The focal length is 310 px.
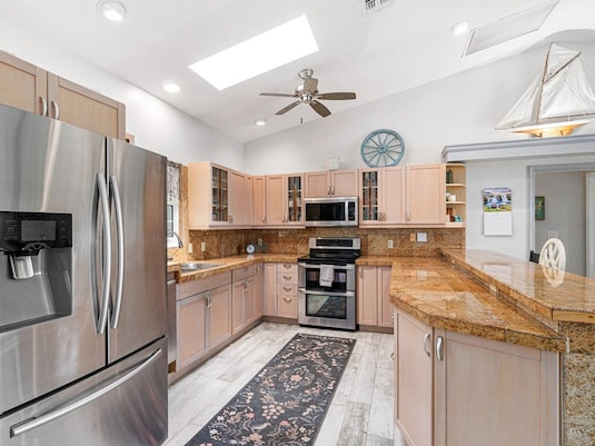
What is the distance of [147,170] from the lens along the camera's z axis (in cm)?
173

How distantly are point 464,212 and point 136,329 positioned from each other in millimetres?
4121

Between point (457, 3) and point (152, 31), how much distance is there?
2585 mm

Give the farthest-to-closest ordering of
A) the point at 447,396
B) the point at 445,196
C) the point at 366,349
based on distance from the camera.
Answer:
the point at 445,196
the point at 366,349
the point at 447,396

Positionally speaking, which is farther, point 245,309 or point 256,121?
point 256,121

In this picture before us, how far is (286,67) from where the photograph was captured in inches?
127

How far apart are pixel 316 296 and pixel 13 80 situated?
3.50m

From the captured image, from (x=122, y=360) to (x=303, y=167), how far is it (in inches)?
151

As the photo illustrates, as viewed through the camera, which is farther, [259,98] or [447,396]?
[259,98]

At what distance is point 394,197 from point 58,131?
3708 millimetres

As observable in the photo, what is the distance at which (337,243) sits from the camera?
4591mm

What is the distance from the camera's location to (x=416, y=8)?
2756 mm

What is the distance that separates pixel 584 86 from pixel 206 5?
398 cm

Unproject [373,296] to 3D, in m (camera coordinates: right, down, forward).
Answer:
(0.96, 0.93, 3.93)

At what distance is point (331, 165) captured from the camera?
454 centimetres

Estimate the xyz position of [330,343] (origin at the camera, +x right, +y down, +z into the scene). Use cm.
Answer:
(38, 138, 357)

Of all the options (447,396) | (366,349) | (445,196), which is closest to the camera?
(447,396)

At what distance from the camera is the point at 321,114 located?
350 cm

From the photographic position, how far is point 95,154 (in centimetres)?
143

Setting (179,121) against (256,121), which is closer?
(179,121)

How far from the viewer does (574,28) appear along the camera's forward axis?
11.9 ft

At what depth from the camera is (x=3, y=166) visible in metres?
1.11

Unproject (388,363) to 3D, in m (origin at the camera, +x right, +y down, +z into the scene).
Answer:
(0.89, 1.37, 3.04)
